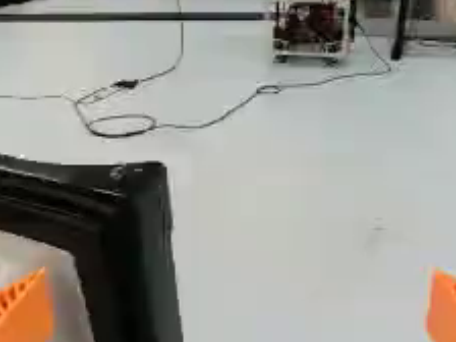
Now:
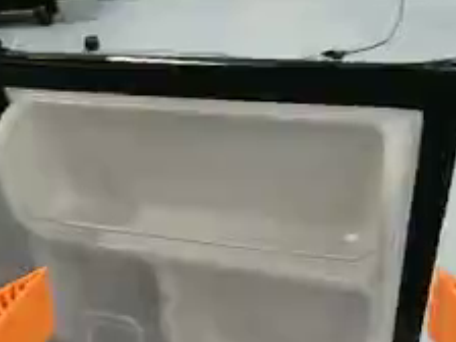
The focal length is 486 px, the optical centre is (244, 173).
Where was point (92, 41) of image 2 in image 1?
out of view
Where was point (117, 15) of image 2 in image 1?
out of view
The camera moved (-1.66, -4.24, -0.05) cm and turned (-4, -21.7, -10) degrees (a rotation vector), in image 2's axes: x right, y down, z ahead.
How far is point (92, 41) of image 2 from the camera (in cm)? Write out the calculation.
Same point in image 1: out of view, so can't triangulate
Estimated depth ≈ 323.9 cm
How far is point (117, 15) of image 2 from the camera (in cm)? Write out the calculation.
Same point in image 1: out of view, so can't triangulate
Estimated depth ≈ 392.4 cm
